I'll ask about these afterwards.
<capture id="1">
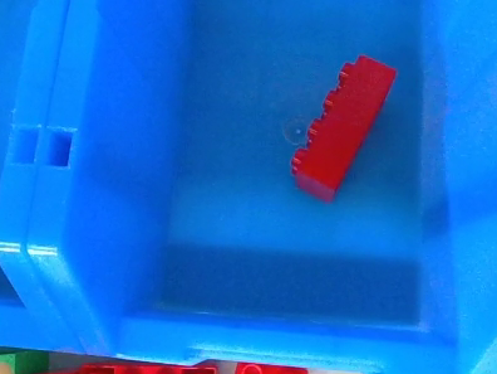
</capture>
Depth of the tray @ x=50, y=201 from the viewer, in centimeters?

14.5cm

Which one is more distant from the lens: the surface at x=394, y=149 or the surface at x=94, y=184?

The surface at x=394, y=149

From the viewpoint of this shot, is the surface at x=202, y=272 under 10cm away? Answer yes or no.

No

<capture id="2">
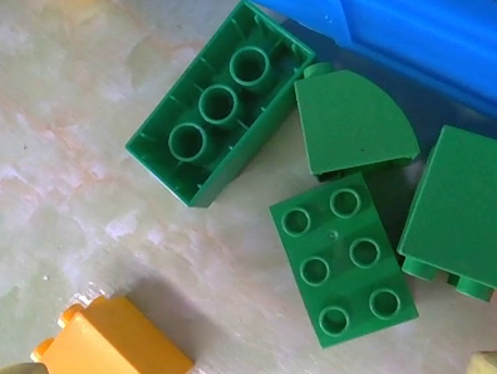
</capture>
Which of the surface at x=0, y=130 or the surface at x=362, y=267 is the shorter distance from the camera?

The surface at x=362, y=267

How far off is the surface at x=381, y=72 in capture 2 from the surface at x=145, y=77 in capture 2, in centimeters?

9.0cm

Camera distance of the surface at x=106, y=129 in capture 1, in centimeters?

16.8cm

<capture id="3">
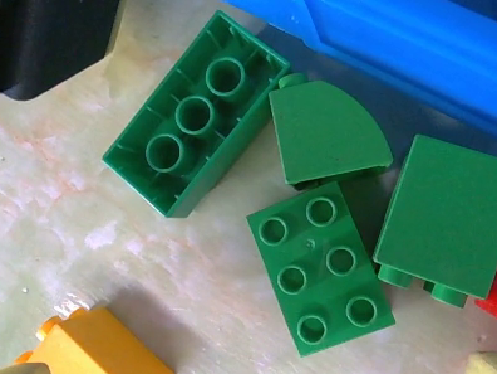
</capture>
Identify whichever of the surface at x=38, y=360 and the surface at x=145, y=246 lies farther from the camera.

The surface at x=145, y=246

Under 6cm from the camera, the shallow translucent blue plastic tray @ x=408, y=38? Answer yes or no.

No

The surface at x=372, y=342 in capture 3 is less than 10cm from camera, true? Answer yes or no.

No

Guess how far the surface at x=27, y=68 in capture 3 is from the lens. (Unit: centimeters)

13.6cm

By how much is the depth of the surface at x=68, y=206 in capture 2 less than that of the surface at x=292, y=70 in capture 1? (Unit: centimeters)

6.9cm

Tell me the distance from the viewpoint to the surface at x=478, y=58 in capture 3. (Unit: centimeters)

11.4cm

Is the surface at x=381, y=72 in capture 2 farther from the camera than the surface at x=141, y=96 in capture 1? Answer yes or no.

No

